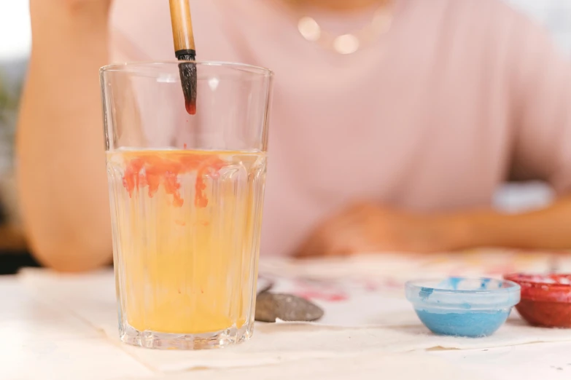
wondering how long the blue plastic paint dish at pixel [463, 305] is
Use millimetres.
58 mm
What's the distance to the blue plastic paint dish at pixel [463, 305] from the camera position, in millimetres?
471 mm
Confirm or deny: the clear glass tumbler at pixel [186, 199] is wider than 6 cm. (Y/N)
Y
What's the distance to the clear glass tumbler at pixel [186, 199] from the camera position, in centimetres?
47.5 cm
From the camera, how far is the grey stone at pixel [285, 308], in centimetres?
51.3 cm
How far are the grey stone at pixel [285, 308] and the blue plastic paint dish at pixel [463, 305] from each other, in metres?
0.102 m
